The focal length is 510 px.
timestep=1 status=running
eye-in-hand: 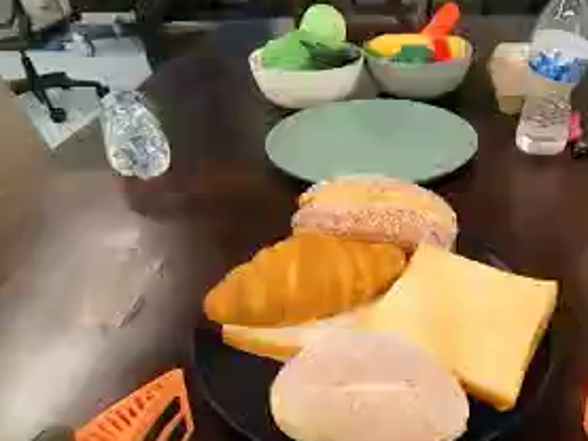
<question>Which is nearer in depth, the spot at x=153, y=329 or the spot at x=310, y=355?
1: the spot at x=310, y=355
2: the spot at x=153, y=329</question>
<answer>1</answer>
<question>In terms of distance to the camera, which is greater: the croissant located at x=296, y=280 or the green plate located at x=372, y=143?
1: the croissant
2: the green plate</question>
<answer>2</answer>
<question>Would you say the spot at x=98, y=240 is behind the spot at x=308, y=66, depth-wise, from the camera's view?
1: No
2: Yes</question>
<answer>1</answer>
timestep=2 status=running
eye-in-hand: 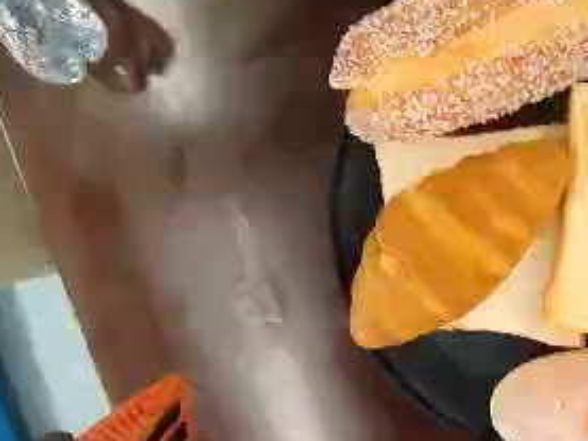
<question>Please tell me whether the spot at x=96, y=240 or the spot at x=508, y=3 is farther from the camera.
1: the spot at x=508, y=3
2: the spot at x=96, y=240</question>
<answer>2</answer>
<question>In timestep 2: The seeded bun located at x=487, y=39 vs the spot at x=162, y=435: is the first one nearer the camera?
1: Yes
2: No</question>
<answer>2</answer>
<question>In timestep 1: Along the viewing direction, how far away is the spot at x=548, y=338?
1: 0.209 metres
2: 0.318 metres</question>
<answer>2</answer>
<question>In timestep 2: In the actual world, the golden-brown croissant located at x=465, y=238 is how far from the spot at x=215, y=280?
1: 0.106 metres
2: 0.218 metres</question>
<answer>2</answer>
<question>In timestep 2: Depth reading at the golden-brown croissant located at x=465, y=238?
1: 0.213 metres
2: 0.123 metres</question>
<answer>1</answer>
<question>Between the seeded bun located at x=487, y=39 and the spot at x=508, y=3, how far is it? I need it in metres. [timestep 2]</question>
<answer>0.014 metres</answer>
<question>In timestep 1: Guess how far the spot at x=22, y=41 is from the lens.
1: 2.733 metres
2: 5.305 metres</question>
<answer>1</answer>
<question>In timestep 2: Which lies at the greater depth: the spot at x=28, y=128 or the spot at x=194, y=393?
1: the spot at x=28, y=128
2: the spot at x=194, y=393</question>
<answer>1</answer>
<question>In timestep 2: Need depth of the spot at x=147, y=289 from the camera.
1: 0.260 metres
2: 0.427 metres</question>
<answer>2</answer>
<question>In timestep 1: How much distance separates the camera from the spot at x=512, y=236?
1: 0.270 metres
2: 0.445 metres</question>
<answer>2</answer>
